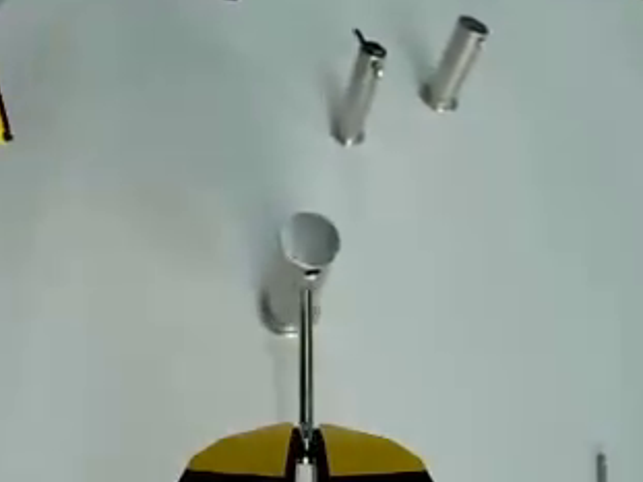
front-most of the surface at <174, 387>, the surface at <151, 34> = The surface at <174, 387>.
the surface at <9, 112>/the surface at <96, 464> farther from lens = The surface at <9, 112>.
range to the surface at <259, 327> = 0.181 m.
the surface at <106, 218> distance from lens = 0.193 m.
measured depth of the surface at <36, 139> = 0.208 m.
estimated 3D distance, the surface at <151, 34> to the surface at <174, 387> = 0.236 m.
